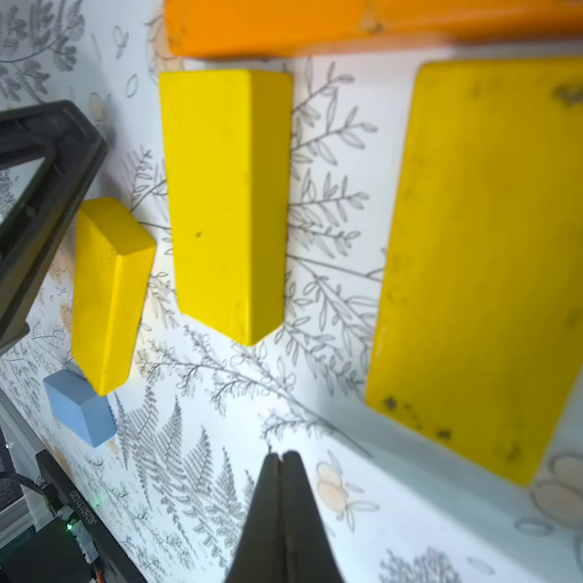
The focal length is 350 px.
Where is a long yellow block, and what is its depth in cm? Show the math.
Location: (224, 110)
Endpoints: (225, 70), (225, 334)
Span in the image = 334 − 70 = 264 px
Real span ≈ 5.6 cm
Distance from the camera = focal length × real span ÷ span in the image = 350 × 5.6 ÷ 264 = 7.4 cm
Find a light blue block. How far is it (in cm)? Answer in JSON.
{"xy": [80, 408], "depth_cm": 19.5}
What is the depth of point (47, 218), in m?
0.108
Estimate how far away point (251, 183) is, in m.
0.073
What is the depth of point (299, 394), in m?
0.102
